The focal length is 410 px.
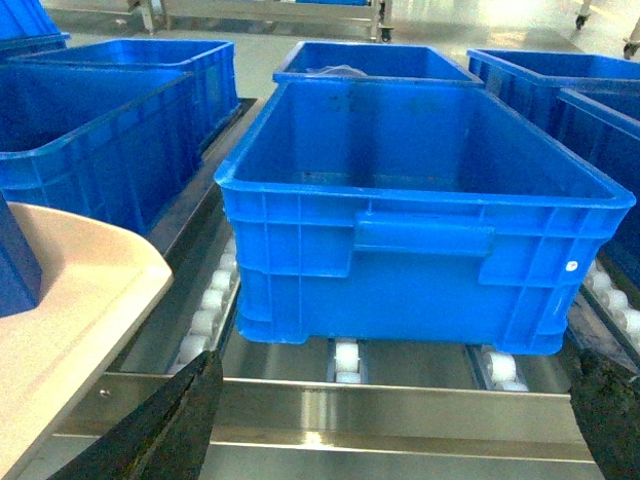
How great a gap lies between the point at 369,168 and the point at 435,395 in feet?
1.644

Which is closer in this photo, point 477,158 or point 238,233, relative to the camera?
point 238,233

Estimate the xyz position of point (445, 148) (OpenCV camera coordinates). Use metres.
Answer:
(0.226, -0.164, 0.732)

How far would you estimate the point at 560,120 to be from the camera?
0.680 m

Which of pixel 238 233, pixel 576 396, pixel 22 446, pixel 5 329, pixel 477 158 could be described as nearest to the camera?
pixel 576 396

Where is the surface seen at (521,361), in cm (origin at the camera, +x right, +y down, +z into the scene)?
(21.1, 12.7, 41.8)

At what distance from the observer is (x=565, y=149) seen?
1.369ft

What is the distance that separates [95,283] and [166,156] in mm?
377

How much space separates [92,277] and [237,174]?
13.5cm

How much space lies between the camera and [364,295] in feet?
1.201

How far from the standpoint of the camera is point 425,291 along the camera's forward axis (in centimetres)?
36.2

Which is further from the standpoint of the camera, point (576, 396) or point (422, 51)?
point (422, 51)

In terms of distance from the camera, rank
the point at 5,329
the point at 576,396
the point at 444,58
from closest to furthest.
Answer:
the point at 576,396 → the point at 5,329 → the point at 444,58

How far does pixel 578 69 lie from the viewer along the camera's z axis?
0.985 metres

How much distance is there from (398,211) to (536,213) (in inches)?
4.23

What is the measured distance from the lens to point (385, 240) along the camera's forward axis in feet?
1.010

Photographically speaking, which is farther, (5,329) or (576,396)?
(5,329)

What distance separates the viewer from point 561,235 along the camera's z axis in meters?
0.316

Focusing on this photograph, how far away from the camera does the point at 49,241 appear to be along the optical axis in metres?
0.297

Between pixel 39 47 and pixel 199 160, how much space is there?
589 mm

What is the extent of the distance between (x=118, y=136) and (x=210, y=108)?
426 millimetres

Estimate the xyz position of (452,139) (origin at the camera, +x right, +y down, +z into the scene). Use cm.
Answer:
(23.5, -17.9, 72.1)

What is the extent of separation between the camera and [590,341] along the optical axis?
1.342 feet
